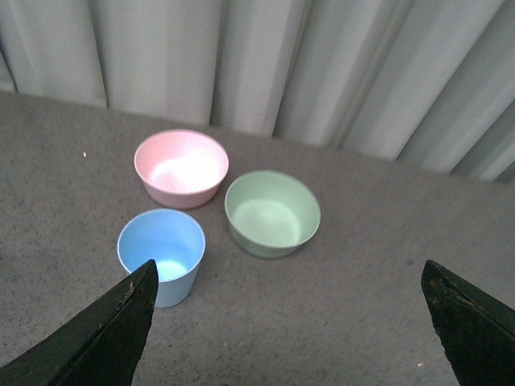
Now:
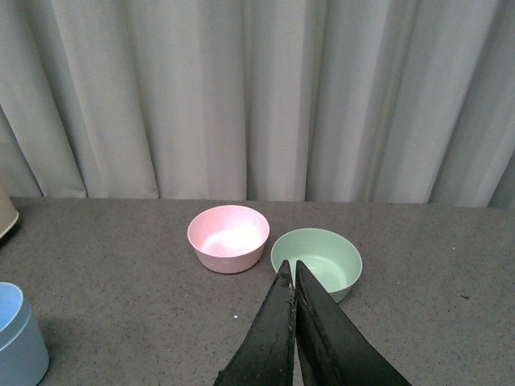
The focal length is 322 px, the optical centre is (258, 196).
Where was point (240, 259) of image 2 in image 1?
[190, 196]
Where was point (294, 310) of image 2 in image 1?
on the gripper
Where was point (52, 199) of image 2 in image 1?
out of view
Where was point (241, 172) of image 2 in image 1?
[207, 93]
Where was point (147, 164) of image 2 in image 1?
[94, 64]
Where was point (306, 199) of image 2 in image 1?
[275, 134]
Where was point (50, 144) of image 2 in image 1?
out of view
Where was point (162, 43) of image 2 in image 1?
out of view
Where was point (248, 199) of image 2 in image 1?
[211, 123]
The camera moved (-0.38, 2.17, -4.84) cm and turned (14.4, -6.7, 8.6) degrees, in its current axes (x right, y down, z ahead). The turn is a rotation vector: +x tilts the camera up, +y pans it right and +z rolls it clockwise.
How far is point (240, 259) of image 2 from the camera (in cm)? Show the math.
Same point in image 1: (190, 196)
Lens distortion: small
Corrected for the turn = (190, 196) rotated by (-14.4, 6.7, -8.6) degrees = (234, 285)
Shift in y = 285 - 259 = 26 px
Pixels from centre = 285 - 196 = 89 px
Depth = (focal length × move down - pixels from centre × move ahead) / shift = (322 × 2.17 - 89 × (-4.84)) / 26 = (698.74 - (-430.76)) / 26 = 1129.5 / 26 = 43.4 cm
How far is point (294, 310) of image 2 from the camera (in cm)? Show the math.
Same point in image 1: it moves with the camera, so can't triangulate
Depth by eye ≈ 8.0 cm
